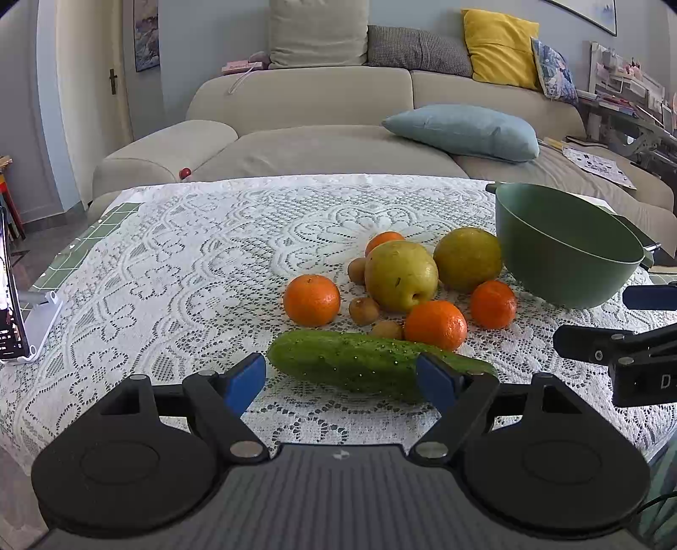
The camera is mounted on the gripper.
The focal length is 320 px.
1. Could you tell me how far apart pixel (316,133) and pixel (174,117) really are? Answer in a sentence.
That's roughly 97.7cm.
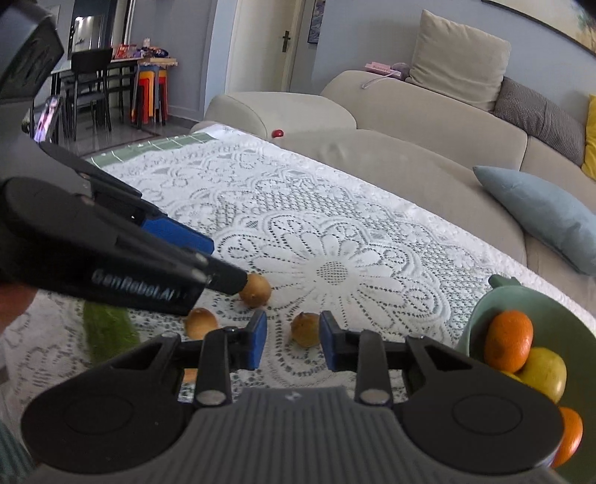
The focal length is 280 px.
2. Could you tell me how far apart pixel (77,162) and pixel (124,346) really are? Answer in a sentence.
That's roughly 11.7cm.
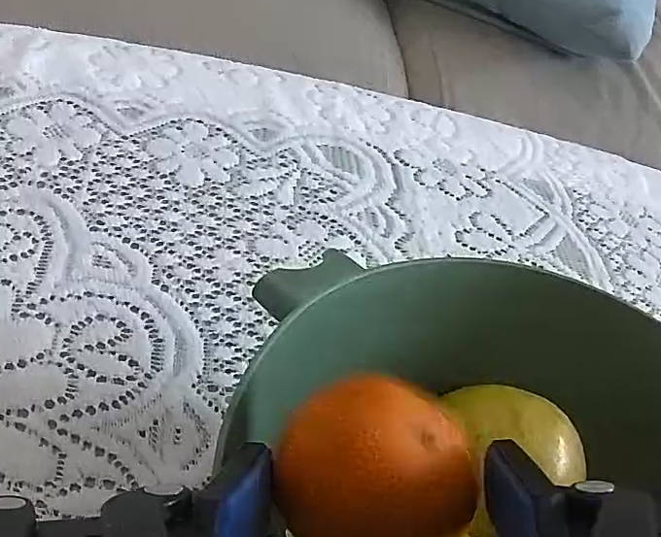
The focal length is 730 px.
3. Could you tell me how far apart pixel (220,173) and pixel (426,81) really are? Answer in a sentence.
That's roughly 28.0cm.
